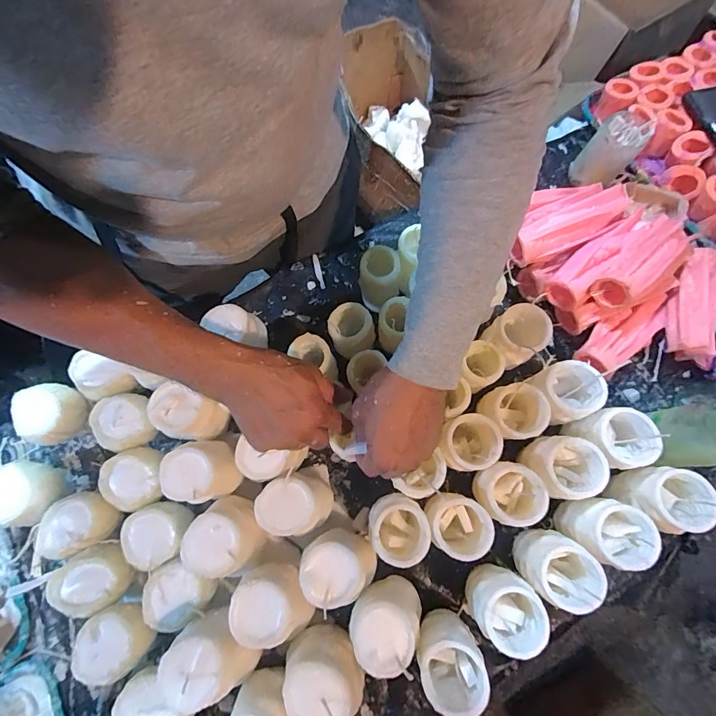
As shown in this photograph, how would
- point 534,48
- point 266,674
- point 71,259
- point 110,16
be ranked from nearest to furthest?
point 110,16 → point 534,48 → point 71,259 → point 266,674

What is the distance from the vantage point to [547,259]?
535mm

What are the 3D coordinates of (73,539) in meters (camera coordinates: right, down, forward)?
(-0.320, 0.204, 0.433)

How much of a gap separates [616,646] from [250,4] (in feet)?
4.926

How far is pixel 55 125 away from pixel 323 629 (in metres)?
0.480

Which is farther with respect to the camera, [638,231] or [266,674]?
[638,231]

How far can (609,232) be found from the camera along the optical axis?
50.1 cm

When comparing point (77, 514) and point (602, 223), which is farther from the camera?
point (602, 223)

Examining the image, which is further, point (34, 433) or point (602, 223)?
point (602, 223)

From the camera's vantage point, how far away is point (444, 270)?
0.313 meters

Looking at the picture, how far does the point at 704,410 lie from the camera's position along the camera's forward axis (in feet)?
1.371

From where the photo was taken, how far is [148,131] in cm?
21.8

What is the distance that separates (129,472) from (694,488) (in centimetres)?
62.4

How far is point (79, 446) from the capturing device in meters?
0.522

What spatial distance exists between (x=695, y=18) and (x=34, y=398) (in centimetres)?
165.6

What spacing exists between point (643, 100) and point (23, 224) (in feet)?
2.716

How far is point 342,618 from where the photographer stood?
45.8 centimetres

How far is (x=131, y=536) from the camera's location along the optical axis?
1.430 feet

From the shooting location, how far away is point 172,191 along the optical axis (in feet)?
0.902

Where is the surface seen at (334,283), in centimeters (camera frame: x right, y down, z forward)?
(-3.5, -11.3, 58.6)

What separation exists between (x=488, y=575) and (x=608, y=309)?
0.368 meters

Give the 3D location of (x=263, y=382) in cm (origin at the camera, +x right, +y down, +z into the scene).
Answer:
(-8.5, 2.2, 34.6)

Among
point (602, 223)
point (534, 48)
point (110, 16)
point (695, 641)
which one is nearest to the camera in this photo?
point (110, 16)
